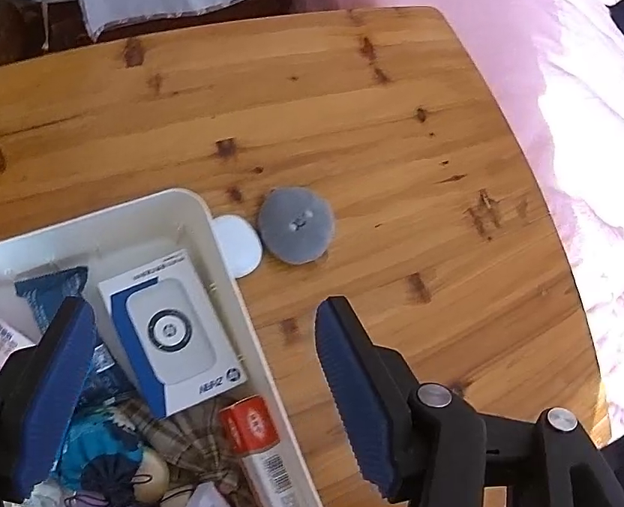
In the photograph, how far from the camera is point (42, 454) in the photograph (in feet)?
0.23

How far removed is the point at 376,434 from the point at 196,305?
28.6cm

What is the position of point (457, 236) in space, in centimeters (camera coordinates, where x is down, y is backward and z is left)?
(-1.4, -48.3, -15.9)

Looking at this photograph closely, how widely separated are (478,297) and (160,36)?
17.22 inches

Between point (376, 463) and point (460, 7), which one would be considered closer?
point (376, 463)

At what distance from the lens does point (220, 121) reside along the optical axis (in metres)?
0.44

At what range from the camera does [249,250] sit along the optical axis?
0.41 m

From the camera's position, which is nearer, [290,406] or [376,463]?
[376,463]

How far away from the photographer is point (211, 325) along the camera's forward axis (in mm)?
350

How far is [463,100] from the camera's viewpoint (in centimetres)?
53.9

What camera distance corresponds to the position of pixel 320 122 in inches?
18.77

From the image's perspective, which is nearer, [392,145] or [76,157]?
[76,157]

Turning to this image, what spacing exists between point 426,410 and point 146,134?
0.38 m

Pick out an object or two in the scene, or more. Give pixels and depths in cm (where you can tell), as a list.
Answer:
- round emblem [177,340]: 34.1 cm
- knotty pine bench [349,106]: 49.2 cm
- pink bed [574,106]

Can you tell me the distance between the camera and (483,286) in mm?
475

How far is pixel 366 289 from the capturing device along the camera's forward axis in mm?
441

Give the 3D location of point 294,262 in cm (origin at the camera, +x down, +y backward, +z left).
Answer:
(0.8, -41.9, 1.6)

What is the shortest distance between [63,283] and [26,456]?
11.95 inches
